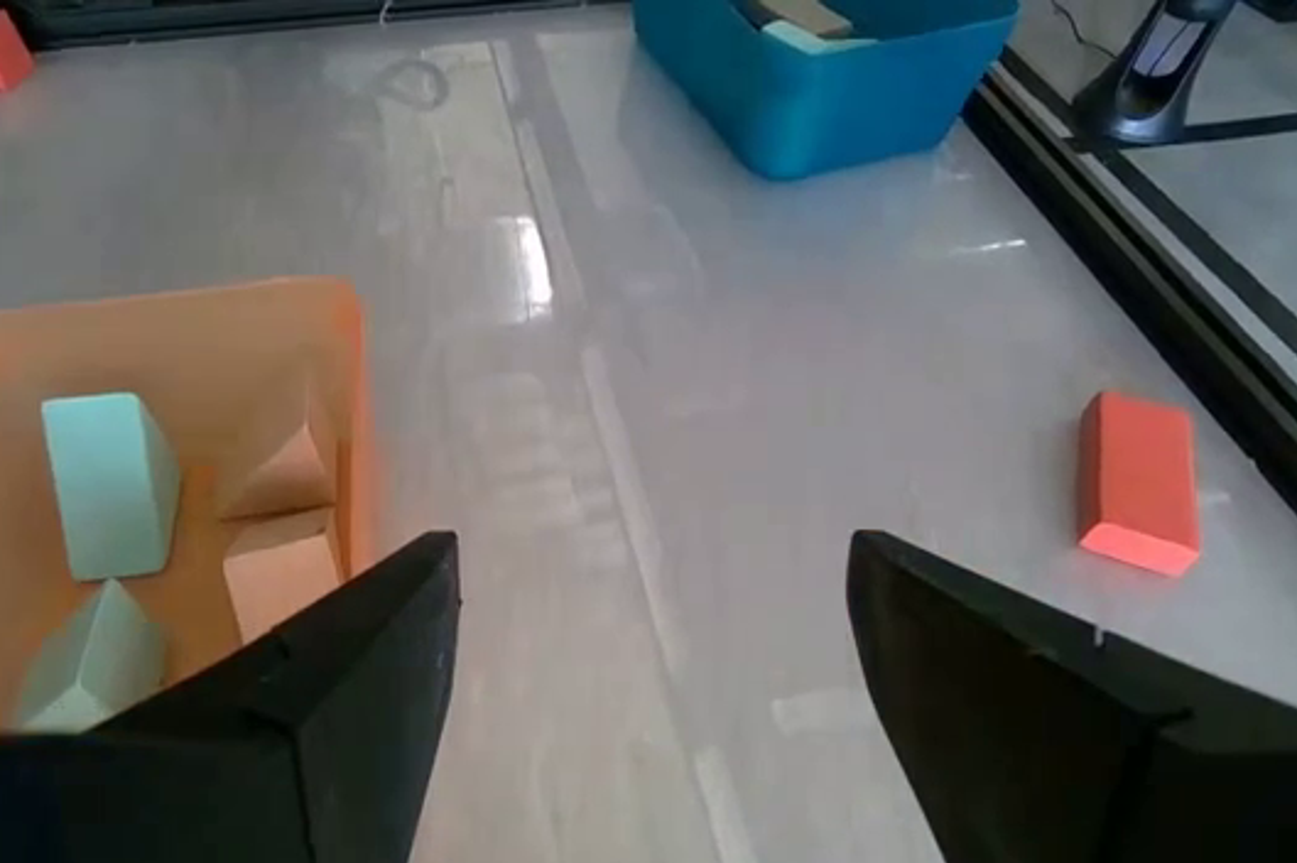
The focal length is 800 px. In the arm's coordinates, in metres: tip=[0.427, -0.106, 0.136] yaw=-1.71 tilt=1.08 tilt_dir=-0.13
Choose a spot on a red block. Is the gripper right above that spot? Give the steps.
Red block: at (1136, 457)
Going straight down, the gripper lands at: (609, 842)
Error right in the image: about 0.179 m
Error up in the image: about 0.113 m
Image right, in the arm's axes = (cos(yaw), sin(yaw)) = (cos(-1.71), sin(-1.71)) = (-0.139, -0.990)
Image up, in the arm's axes = (-sin(yaw), cos(yaw)) = (0.990, -0.139)
Move = error right * image right + error up * image up = 0.179 * (-0.139, -0.990) + 0.113 * (0.990, -0.139) = (0.087, -0.193) m
Goal = tip + move = (0.427, -0.106) + (0.087, -0.193) = (0.514, -0.299) m
Distance to move = sqrt(0.087^2 + (-0.193)^2) = 0.212 m
Lined up (within 0.02 m)? 0.212 >= 0.02, so no
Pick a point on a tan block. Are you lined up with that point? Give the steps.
Tan block: at (280, 565)
Going straight down, the gripper lands at: (609, 842)
Error right in the image: about -0.093 m
Error up in the image: about 0.063 m
Image right, in the arm's axes = (cos(yaw), sin(yaw)) = (cos(-1.71), sin(-1.71)) = (-0.139, -0.990)
Image up, in the arm's axes = (-sin(yaw), cos(yaw)) = (0.990, -0.139)
Move = error right * image right + error up * image up = -0.093 * (-0.139, -0.990) + 0.063 * (0.990, -0.139) = (0.075, 0.083) m
Goal = tip + move = (0.427, -0.106) + (0.075, 0.083) = (0.502, -0.023) m
Distance to move = sqrt(0.075^2 + 0.083^2) = 0.112 m
Lined up (within 0.02 m)? 0.112 >= 0.02, so no
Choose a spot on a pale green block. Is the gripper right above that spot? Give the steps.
Pale green block: at (111, 457)
Going straight down, the gripper lands at: (609, 842)
Error right in the image: about -0.153 m
Error up in the image: about 0.099 m
Image right, in the arm's axes = (cos(yaw), sin(yaw)) = (cos(-1.71), sin(-1.71)) = (-0.139, -0.990)
Image up, in the arm's axes = (-sin(yaw), cos(yaw)) = (0.990, -0.139)
Move = error right * image right + error up * image up = -0.153 * (-0.139, -0.990) + 0.099 * (0.990, -0.139) = (0.119, 0.138) m
Goal = tip + move = (0.427, -0.106) + (0.119, 0.138) = (0.546, 0.032) m
Distance to move = sqrt(0.119^2 + 0.138^2) = 0.182 m
Lined up (within 0.02 m)? 0.182 >= 0.02, so no
